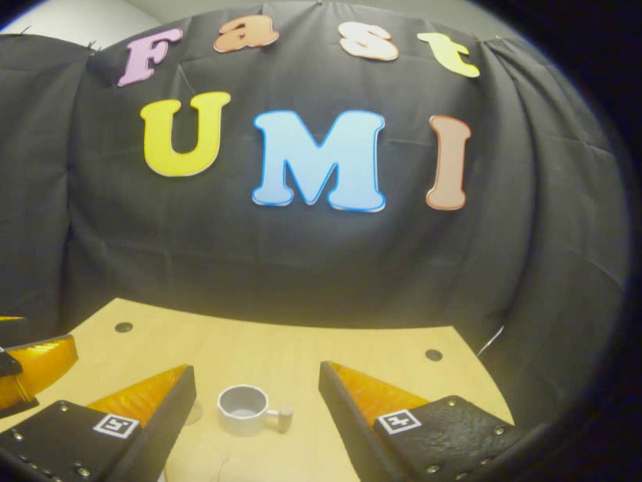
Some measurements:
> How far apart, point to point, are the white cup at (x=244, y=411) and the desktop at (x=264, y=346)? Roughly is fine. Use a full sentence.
The segment joining the white cup at (x=244, y=411) and the desktop at (x=264, y=346) has a length of 10 inches.
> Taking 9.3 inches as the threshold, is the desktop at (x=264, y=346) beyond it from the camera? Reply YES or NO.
YES.
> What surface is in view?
It is a light wood-coloured tabletop.
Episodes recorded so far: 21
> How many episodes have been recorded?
21 episodes have been recorded so far.
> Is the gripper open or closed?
The gripper is open, with a wide gap between its fingers.
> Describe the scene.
A gripper with black and orange fingers reaches over a light wooden table, with a small grey-white cup with a handle between the fingers. Behind the table hangs a black cloth with large colourful letters spelling "Fast UMI".
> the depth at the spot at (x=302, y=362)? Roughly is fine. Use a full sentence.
From where the picture was taken, the spot at (x=302, y=362) is about 21 inches away.
